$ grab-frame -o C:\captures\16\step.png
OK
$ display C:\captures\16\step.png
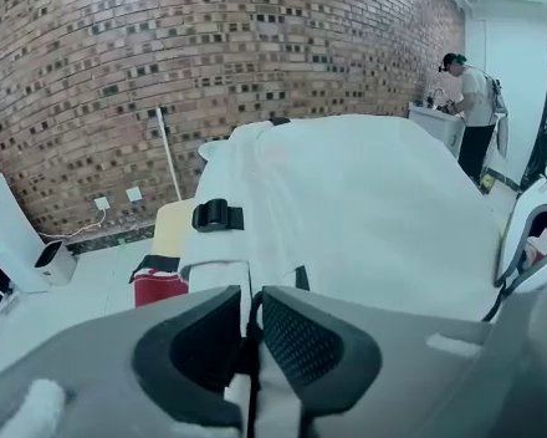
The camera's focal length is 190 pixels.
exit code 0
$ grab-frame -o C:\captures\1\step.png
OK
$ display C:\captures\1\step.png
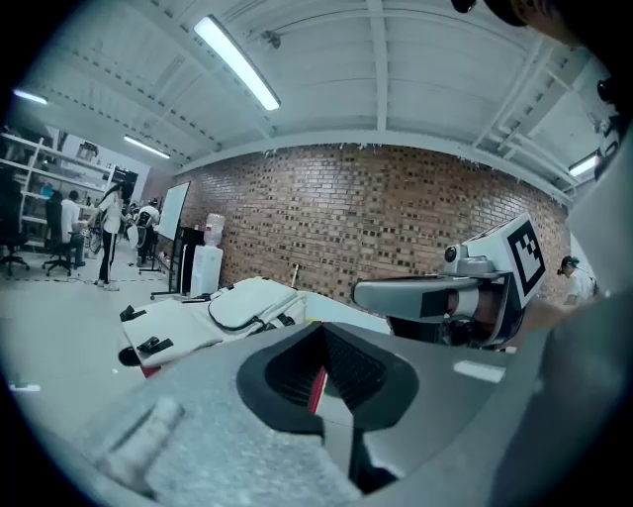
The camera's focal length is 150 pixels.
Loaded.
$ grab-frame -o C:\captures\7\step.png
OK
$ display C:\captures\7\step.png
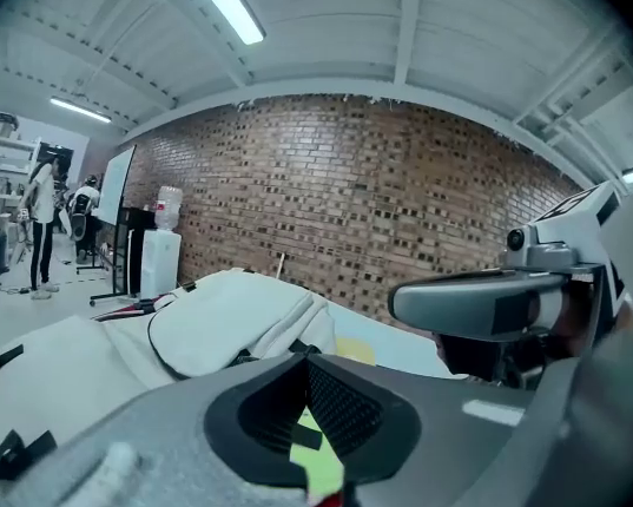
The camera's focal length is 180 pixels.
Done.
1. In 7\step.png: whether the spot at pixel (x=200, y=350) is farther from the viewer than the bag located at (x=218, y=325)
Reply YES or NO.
NO
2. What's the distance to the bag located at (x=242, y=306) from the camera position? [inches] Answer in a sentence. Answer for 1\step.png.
The bag located at (x=242, y=306) is at a depth of 17.8 inches.
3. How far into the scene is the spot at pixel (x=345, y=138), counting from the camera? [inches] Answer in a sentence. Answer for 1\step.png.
The spot at pixel (x=345, y=138) appears at a camera distance of 62.7 inches.
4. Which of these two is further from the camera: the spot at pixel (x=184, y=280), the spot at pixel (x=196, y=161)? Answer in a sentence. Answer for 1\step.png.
Between the spot at pixel (x=184, y=280) and the spot at pixel (x=196, y=161), the greater distance from the camera belongs to the spot at pixel (x=196, y=161).
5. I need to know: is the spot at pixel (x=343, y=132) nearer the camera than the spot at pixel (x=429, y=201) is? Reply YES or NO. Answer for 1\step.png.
NO
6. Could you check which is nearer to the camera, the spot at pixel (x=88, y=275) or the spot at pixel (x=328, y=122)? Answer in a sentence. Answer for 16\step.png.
Looking at the spot at pixel (x=88, y=275) and the spot at pixel (x=328, y=122), what sits nearer the lens is the spot at pixel (x=328, y=122).
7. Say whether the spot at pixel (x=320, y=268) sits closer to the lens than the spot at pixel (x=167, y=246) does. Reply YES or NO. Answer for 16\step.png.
YES
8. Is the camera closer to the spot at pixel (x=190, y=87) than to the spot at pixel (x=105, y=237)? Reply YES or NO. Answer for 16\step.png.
YES
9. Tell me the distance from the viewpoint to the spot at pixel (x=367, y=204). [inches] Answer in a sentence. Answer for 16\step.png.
Relative to the camera, the spot at pixel (x=367, y=204) sits at a depth of 6.6 inches.
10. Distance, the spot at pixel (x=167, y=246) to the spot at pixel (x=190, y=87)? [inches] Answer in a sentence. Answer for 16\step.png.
Taking depth into account, the spot at pixel (x=167, y=246) and the spot at pixel (x=190, y=87) are 38.8 inches apart.
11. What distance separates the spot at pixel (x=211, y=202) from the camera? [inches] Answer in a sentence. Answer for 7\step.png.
The spot at pixel (x=211, y=202) appears at a camera distance of 63.0 inches.
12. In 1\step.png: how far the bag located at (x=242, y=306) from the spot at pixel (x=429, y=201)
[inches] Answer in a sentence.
The bag located at (x=242, y=306) and the spot at pixel (x=429, y=201) sit about 69.0 inches from each other.
